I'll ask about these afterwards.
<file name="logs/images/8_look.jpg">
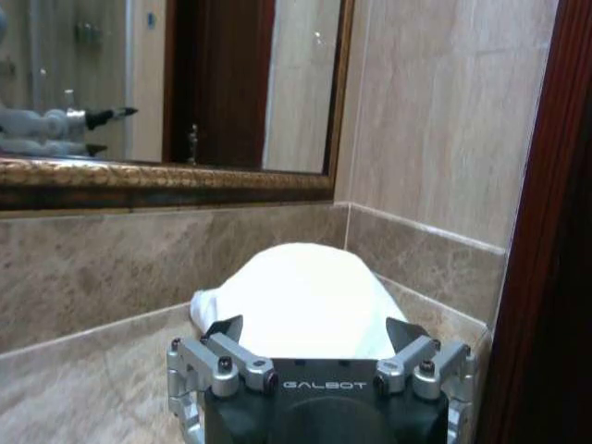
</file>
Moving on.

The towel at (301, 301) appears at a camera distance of 37 centimetres.
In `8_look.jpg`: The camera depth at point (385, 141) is 74 centimetres.
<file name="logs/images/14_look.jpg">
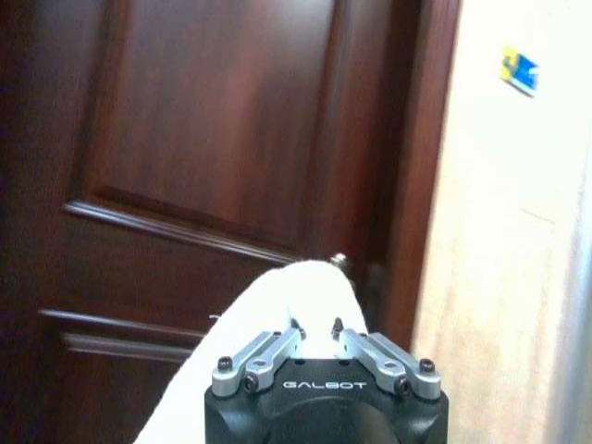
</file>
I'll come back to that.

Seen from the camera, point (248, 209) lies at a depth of 60 centimetres.
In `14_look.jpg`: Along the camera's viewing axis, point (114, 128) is 52 centimetres out.
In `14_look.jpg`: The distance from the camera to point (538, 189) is 72 centimetres.
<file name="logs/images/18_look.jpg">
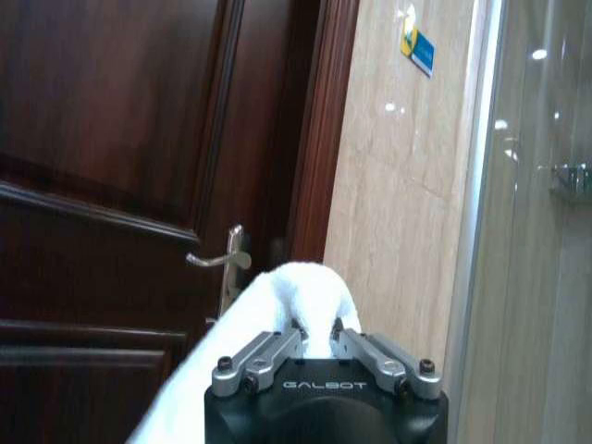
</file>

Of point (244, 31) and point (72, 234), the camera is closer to point (72, 234).
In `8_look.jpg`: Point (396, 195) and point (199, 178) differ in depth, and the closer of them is point (199, 178).
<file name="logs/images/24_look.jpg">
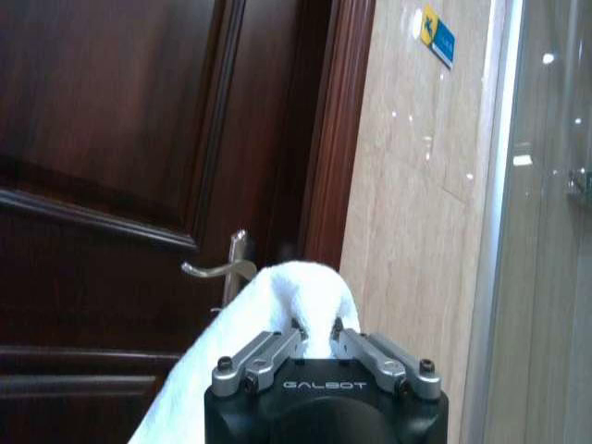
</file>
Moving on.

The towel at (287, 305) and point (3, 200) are 38 centimetres apart.
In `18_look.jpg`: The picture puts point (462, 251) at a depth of 83 centimetres.
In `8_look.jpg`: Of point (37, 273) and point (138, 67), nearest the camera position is point (37, 273).
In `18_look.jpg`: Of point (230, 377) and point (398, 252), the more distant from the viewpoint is point (398, 252).
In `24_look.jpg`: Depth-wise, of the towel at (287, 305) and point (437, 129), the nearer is the towel at (287, 305).
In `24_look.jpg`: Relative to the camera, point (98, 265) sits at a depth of 40 centimetres.
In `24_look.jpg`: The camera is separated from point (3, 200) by 35 centimetres.
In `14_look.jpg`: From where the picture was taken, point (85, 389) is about 51 centimetres away.
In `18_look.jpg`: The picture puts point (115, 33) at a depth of 46 centimetres.
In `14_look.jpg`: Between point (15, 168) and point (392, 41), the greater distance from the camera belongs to point (392, 41).
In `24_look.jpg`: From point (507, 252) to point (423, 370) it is 83 centimetres.
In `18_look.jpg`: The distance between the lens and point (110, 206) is 47 centimetres.
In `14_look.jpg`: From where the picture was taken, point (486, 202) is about 67 centimetres away.
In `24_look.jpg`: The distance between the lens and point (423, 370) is 12 centimetres.
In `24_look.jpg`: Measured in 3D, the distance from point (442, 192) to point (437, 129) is 10 centimetres.
